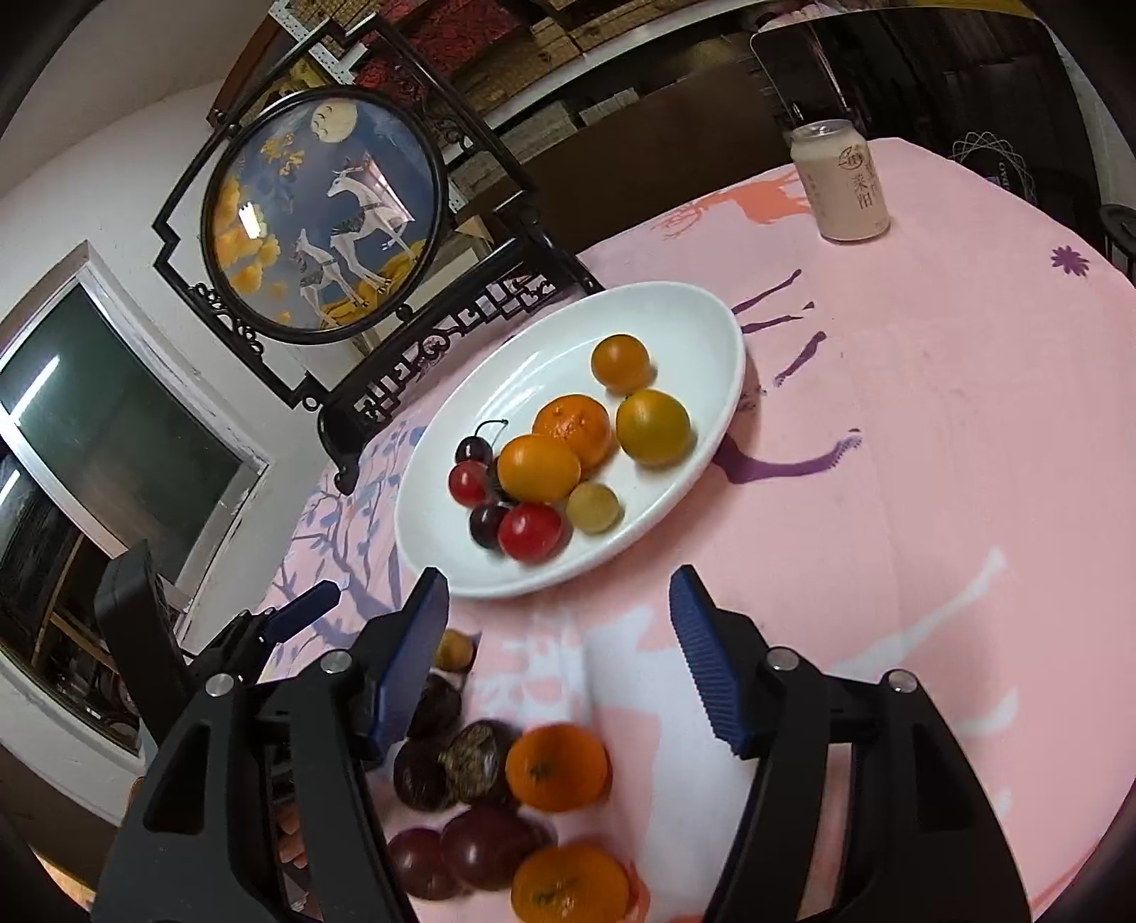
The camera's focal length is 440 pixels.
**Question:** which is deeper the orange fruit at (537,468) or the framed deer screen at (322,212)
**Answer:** the framed deer screen

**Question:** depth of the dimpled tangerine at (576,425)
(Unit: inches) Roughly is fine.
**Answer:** ~9 inches

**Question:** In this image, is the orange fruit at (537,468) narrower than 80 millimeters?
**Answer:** yes

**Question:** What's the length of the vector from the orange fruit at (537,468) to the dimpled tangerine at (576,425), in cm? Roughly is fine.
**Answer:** ~4 centimeters

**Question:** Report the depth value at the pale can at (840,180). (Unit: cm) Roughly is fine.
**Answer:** ~21 centimeters

